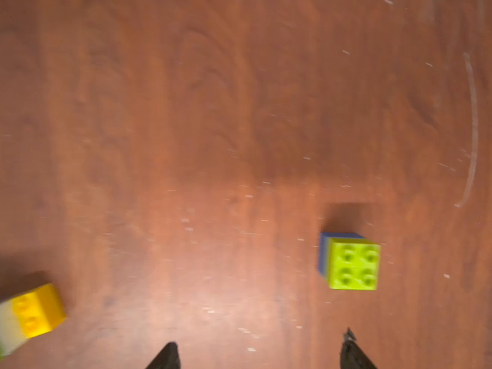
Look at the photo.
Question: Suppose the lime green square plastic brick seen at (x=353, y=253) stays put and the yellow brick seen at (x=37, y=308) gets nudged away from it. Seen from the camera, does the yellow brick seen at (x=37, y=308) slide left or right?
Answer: Left

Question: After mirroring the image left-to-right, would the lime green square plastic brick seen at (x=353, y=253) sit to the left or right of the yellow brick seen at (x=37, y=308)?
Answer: Left

